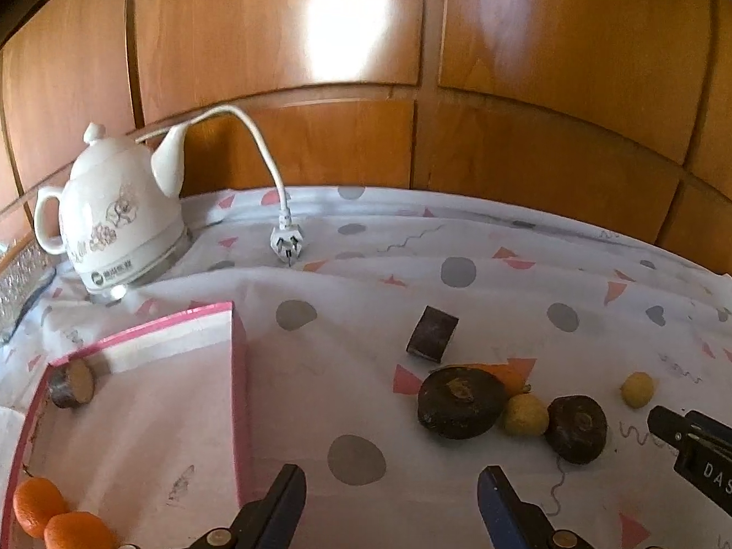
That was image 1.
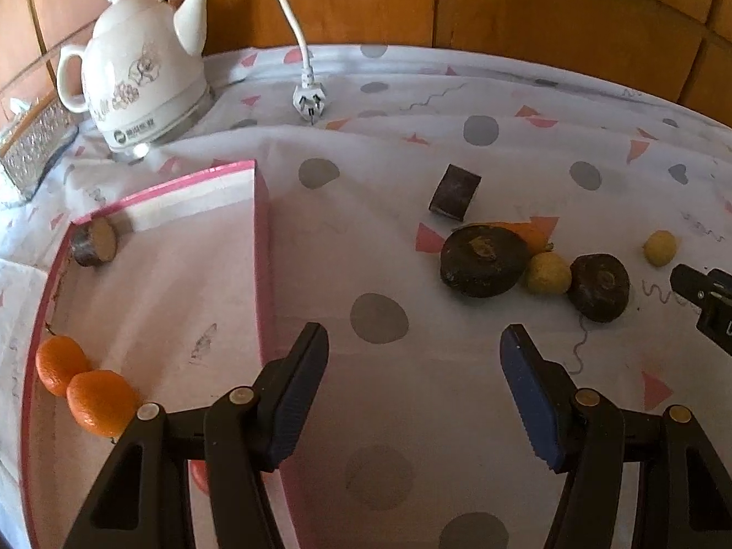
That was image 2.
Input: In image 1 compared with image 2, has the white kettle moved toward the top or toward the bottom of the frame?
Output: toward the bottom
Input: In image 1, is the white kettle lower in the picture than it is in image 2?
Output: yes
